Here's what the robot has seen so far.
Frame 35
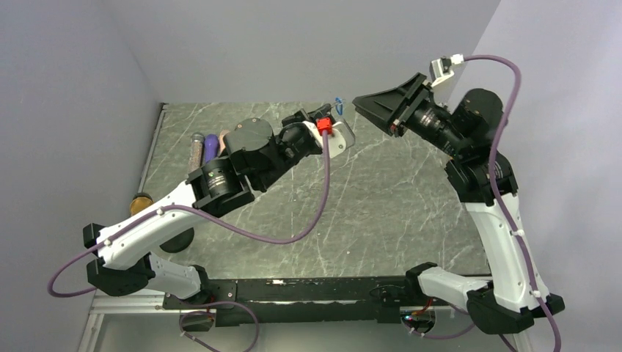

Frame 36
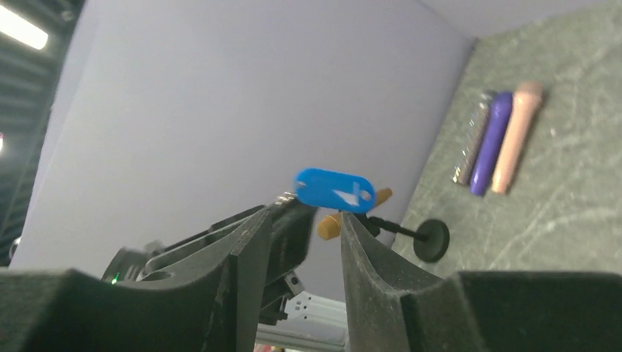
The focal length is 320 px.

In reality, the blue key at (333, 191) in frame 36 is 2 centimeters wide.
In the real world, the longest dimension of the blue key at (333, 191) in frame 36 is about 5 centimeters.
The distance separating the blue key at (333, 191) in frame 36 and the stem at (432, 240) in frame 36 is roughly 67 centimeters.
